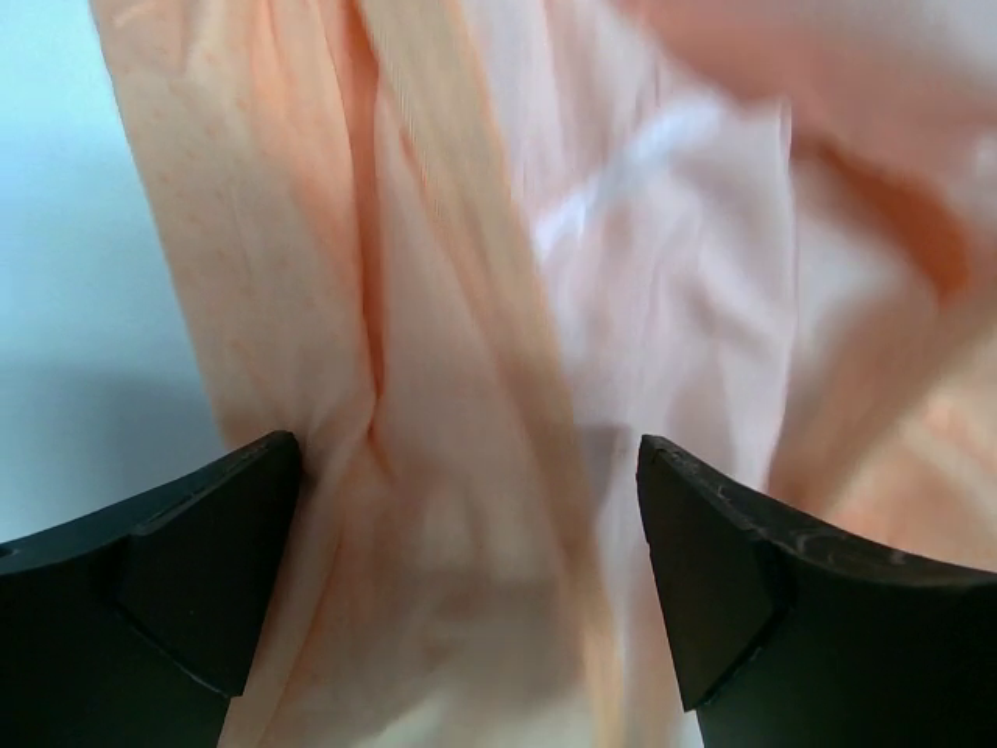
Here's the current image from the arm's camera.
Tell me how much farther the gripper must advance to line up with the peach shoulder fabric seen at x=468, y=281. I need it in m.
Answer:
0.016 m
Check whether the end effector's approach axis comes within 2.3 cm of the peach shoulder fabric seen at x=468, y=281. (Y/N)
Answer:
N
